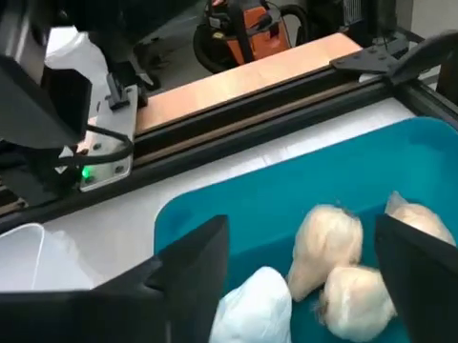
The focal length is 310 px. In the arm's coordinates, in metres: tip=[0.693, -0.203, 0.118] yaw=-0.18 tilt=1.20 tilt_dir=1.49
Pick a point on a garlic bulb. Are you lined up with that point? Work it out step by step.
Garlic bulb: at (328, 236)
Where the gripper would land if it went straight down: (328, 311)
Offset right in the picture ≈ 0.006 m
Offset up in the picture ≈ 0.041 m
Picture right, in the arm's axes = (cos(yaw), sin(yaw)) = (cos(-0.18), sin(-0.18)) = (0.984, -0.179)
Picture up, in the arm's axes = (-sin(yaw), cos(yaw)) = (0.179, 0.984)
Move = offset right * picture right + offset up * picture up = 0.006 * (0.984, -0.179) + 0.041 * (0.179, 0.984) = (0.013, 0.039) m
New position = tip + move = (0.693, -0.203) + (0.013, 0.039) = (0.706, -0.164) m
Length of the move = sqrt(0.013^2 + 0.039^2) = 0.041 m
Lined up (within 0.02 m)? 0.041 >= 0.02, so no
